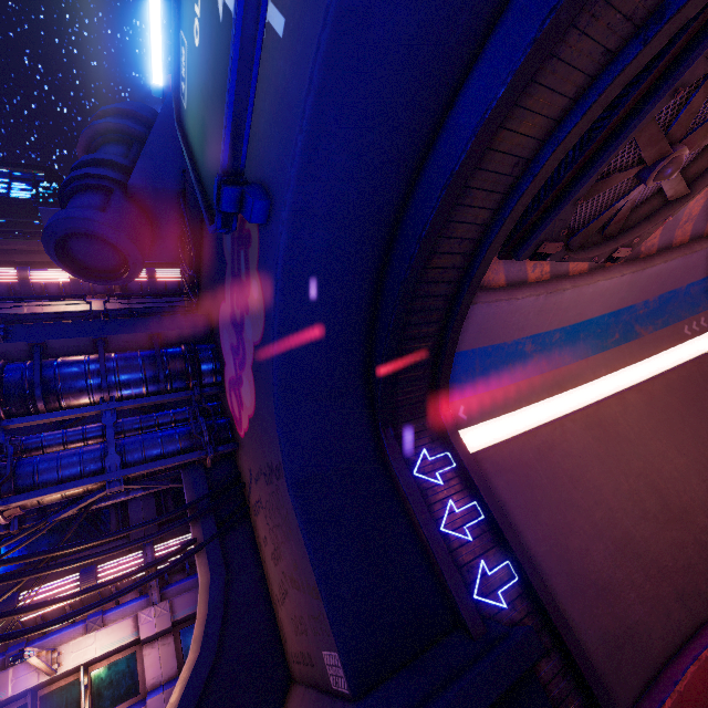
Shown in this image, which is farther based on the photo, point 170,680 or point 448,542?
point 170,680

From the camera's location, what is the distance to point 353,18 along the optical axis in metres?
4.46

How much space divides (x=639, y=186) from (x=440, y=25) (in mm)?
6672

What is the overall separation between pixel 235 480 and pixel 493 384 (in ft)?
29.9

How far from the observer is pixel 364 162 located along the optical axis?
6141 millimetres

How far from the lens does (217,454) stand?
11.2 meters

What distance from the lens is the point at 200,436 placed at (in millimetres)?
11188

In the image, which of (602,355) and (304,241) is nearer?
(304,241)

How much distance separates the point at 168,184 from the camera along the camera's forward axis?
11836 millimetres

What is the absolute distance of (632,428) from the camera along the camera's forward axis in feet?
43.0

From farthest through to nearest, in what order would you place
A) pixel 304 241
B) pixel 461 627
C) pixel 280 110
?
1. pixel 461 627
2. pixel 304 241
3. pixel 280 110

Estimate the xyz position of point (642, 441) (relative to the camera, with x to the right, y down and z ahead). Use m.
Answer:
(10.47, 3.19, 12.86)

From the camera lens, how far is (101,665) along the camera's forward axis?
35.3 ft

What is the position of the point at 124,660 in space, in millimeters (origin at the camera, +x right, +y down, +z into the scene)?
(-7199, 9627, 11102)

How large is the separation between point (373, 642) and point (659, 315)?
16.8m

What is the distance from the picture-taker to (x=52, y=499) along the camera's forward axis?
9.58m

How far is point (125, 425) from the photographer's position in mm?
11500

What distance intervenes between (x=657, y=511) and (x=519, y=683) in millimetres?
8228

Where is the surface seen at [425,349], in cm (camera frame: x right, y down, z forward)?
(193, -13, 956)

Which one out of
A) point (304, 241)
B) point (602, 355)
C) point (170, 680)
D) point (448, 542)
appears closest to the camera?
point (304, 241)

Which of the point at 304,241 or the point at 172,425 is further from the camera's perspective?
the point at 172,425

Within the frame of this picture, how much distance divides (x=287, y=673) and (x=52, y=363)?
1093cm

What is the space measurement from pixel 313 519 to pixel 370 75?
8.02m
